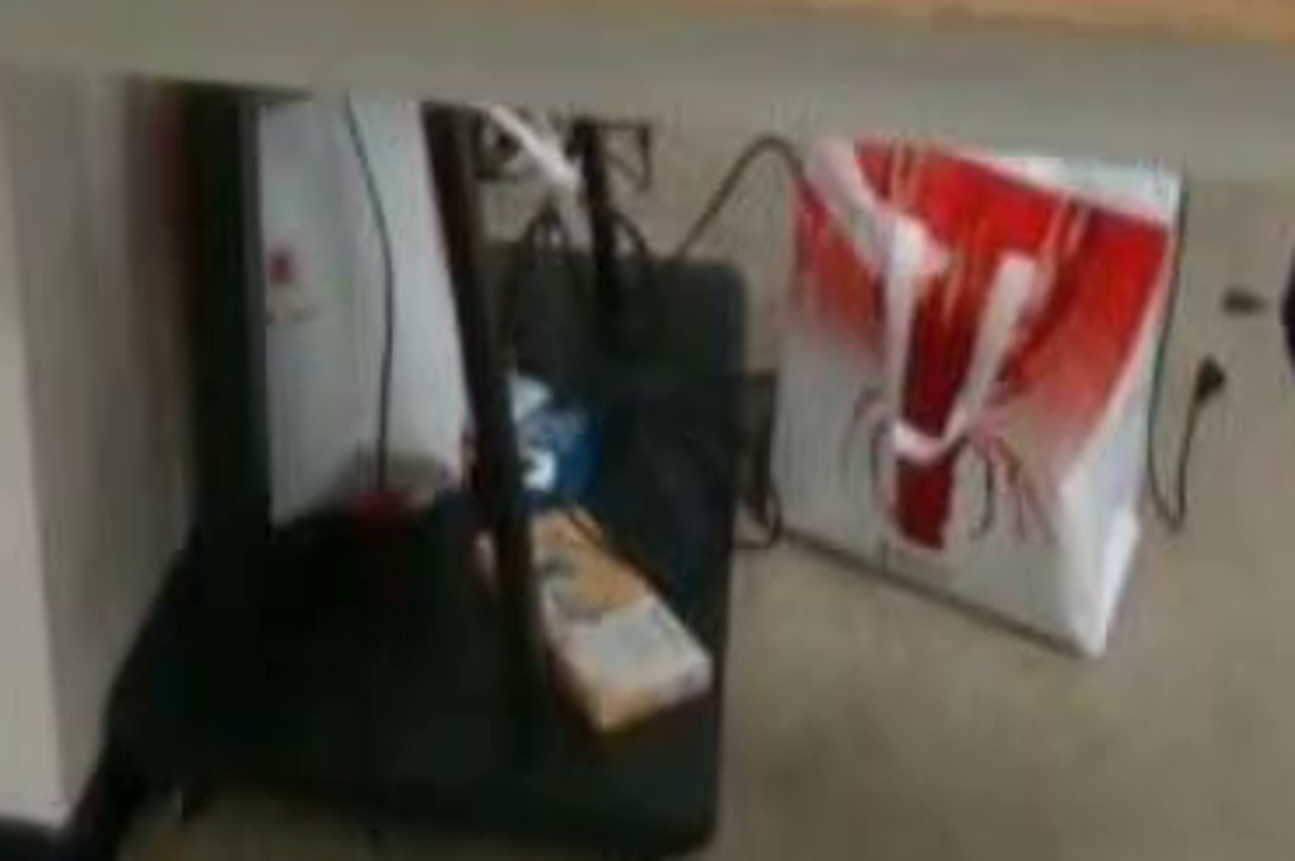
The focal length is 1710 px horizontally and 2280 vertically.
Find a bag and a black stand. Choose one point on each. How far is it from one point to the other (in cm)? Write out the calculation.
Bag: at (978, 313), depth ≈ 128.3 cm
Black stand: at (348, 652), depth ≈ 119.7 cm
Offset across the image ≈ 50.3 cm
Depth offset = 128.3 − 119.7 = 8.6 cm
Total distance = √(offset across the image² + depth offset²) = √(50.3² + 8.6²) = 51.0 cm
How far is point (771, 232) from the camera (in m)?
1.893
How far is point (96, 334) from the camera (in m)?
1.100
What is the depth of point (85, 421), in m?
1.091
